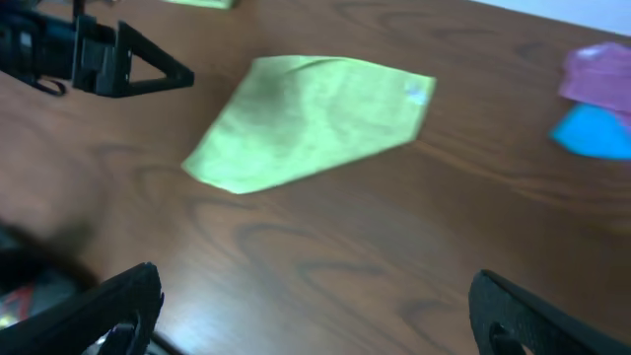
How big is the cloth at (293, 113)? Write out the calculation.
Real size ≈ 37.7 cm
Opposite edges: (198, 144), (415, 74)
Apparent size = √((415 − 198)² + (144 − 74)²) = 228 px
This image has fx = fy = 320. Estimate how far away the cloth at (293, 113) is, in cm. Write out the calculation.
Distance = focal length × real size ÷ apparent size = 320 × 37.7 ÷ 228 = 52.9 cm
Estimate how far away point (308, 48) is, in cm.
58.8
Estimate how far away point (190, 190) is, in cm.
48.8
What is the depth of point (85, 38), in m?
0.273
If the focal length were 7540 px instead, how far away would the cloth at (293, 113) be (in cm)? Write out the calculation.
Distance = focal length × real size ÷ apparent size = 7540 × 37.7 ÷ 228 = 1246.7 cm
